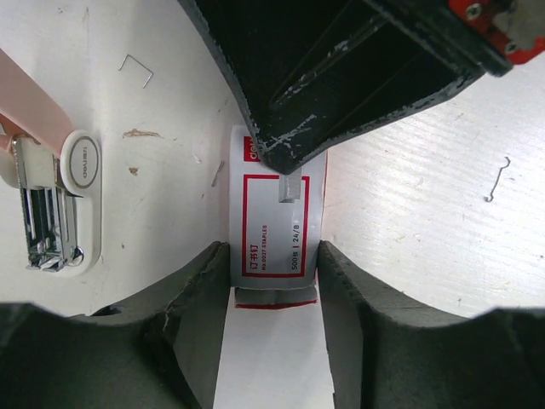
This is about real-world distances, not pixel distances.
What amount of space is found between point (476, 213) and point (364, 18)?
0.11 meters

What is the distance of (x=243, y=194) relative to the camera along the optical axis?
13.5cm

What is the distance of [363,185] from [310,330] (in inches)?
2.90

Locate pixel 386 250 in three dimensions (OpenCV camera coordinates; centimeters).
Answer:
(5.2, 2.0, 15.3)

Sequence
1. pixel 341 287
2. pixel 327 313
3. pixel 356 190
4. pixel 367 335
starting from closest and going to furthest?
pixel 367 335 → pixel 341 287 → pixel 327 313 → pixel 356 190

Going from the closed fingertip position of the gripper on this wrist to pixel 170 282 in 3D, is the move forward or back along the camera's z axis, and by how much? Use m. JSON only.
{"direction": "back", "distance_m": 0.054}

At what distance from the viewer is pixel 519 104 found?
0.14 metres

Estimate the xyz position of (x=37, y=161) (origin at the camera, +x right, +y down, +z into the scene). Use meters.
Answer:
(-0.089, -0.018, 0.125)

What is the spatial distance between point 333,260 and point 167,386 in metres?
0.07

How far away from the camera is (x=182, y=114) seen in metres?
0.14

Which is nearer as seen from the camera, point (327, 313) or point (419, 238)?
point (327, 313)

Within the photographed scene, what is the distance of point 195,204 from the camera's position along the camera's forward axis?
0.488 ft

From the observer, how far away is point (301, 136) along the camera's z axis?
110mm

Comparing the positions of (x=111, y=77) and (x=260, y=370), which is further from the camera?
(x=260, y=370)

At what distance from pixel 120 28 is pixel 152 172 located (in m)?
0.06

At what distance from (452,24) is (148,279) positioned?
0.488ft

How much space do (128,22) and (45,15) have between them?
3.3cm

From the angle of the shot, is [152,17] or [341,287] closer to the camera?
[341,287]

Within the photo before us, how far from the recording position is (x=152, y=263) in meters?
0.15

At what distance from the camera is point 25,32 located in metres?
0.13

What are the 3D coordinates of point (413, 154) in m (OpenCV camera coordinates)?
(0.061, -0.023, 0.144)

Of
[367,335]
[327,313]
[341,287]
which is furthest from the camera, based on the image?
[327,313]

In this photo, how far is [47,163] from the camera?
0.409 feet

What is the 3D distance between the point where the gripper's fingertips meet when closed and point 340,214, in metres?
0.03

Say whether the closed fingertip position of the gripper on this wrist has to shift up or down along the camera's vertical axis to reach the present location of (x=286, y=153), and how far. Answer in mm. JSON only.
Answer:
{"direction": "up", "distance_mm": 37}

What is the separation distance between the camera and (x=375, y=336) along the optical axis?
2.48 inches

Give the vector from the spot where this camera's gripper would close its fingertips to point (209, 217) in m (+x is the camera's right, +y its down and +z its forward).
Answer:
(-0.029, -0.014, 0.000)
